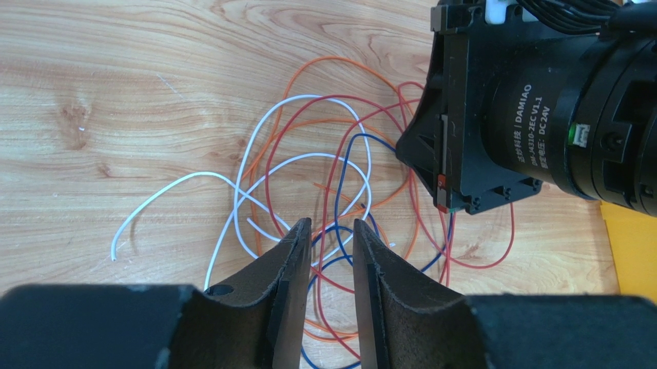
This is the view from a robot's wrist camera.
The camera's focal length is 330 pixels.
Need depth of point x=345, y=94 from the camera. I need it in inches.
9.7 in.
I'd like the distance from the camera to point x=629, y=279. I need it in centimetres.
31.7 cm.
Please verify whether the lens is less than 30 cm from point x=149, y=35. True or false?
True.
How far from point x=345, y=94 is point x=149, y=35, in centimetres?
13.3 cm.
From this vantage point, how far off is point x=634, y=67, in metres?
0.097 m.
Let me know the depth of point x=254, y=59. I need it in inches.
8.9 in.
